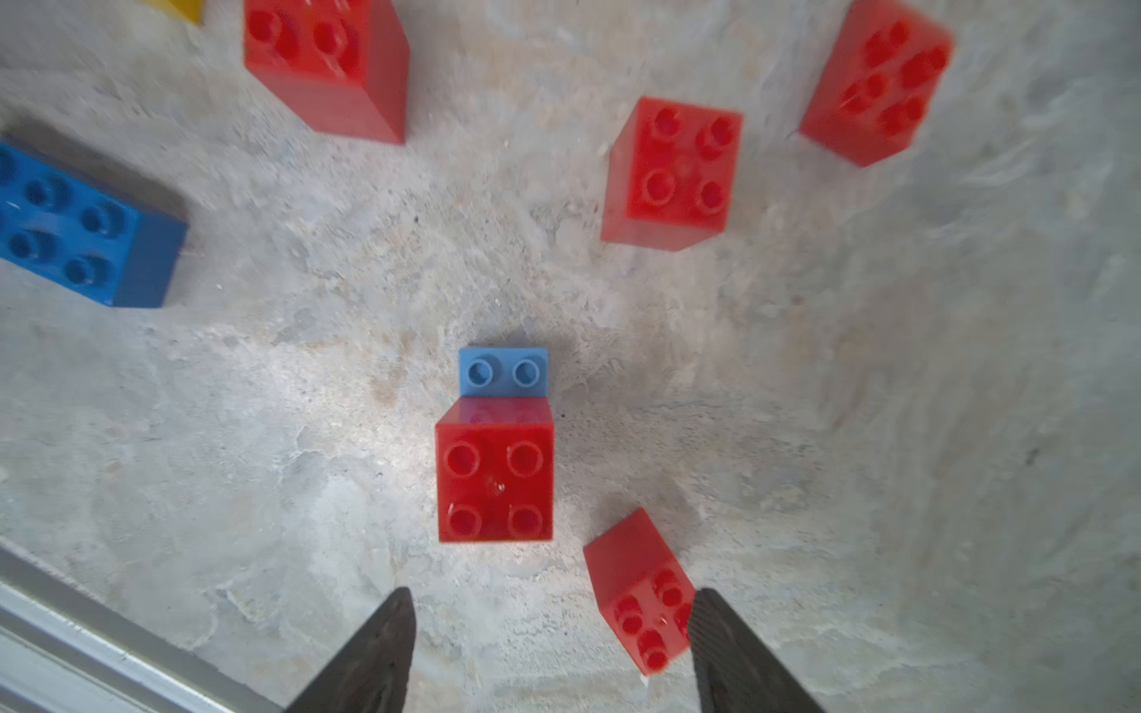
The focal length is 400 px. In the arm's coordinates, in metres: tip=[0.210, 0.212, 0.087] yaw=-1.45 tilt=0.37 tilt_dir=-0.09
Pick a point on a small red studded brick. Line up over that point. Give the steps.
Small red studded brick: at (494, 482)
Going straight down, the gripper lands at: (542, 484)
Gap right in the picture ≈ -0.015 m
Gap up in the picture ≈ 0.023 m
Picture right, in the arm's axes = (cos(yaw), sin(yaw)) = (cos(-1.45), sin(-1.45)) = (0.121, -0.993)
Picture up, in the arm's axes = (-sin(yaw), cos(yaw)) = (0.993, 0.121)
Move = gap right × picture right + gap up × picture up = -0.015 × (0.121, -0.993) + 0.023 × (0.993, 0.121) = (0.021, 0.018) m
New position = tip + move = (0.210, 0.212) + (0.021, 0.018) = (0.231, 0.230) m
Distance to move = √(0.021² + 0.018²) = 0.028 m
Lined up to begin with (within 0.02 m)? 0.028 ≥ 0.02, so no
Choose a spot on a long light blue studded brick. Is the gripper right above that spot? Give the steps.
Long light blue studded brick: at (504, 371)
Going straight down, the gripper lands at: (542, 484)
Gap right in the picture ≈ -0.014 m
Gap up in the picture ≈ 0.047 m
Picture right, in the arm's axes = (cos(yaw), sin(yaw)) = (cos(-1.45), sin(-1.45)) = (0.121, -0.993)
Picture up, in the arm's axes = (-sin(yaw), cos(yaw)) = (0.993, 0.121)
Move = gap right × picture right + gap up × picture up = -0.014 × (0.121, -0.993) + 0.047 × (0.993, 0.121) = (0.045, 0.020) m
New position = tip + move = (0.210, 0.212) + (0.045, 0.020) = (0.255, 0.232) m
Distance to move = √(0.045² + 0.020²) = 0.049 m
Lined up (within 0.02 m)? 0.049 ≥ 0.02, so no
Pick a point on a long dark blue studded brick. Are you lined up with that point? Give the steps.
Long dark blue studded brick: at (81, 227)
Going straight down, the gripper lands at: (542, 484)
Gap right in the picture ≈ -0.142 m
Gap up in the picture ≈ 0.089 m
Picture right, in the arm's axes = (cos(yaw), sin(yaw)) = (cos(-1.45), sin(-1.45)) = (0.121, -0.993)
Picture up, in the arm's axes = (-sin(yaw), cos(yaw)) = (0.993, 0.121)
Move = gap right × picture right + gap up × picture up = -0.142 × (0.121, -0.993) + 0.089 × (0.993, 0.121) = (0.071, 0.152) m
New position = tip + move = (0.210, 0.212) + (0.071, 0.152) = (0.281, 0.364) m
Distance to move = √(0.071² + 0.152²) = 0.168 m
Lined up (within 0.02 m)? 0.168 ≥ 0.02, so no
